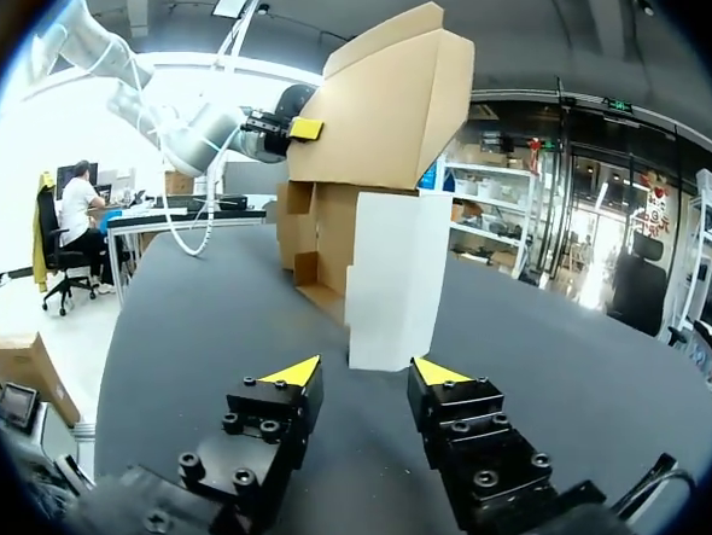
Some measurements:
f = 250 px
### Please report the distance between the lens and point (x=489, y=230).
250 cm

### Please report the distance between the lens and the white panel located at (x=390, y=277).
16 cm

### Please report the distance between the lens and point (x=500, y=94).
235 cm

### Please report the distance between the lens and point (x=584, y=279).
273 cm

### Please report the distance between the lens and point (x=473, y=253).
287 cm

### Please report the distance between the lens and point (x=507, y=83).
213 cm

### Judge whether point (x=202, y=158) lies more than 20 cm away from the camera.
yes

